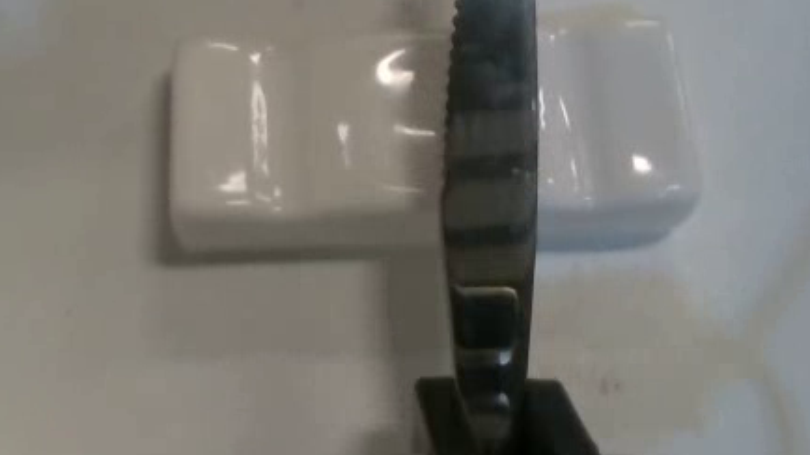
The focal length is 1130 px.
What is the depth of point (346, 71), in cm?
21.0
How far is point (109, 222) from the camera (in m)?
0.220
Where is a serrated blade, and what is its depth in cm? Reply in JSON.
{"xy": [491, 148], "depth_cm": 17.5}
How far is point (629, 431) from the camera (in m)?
0.213
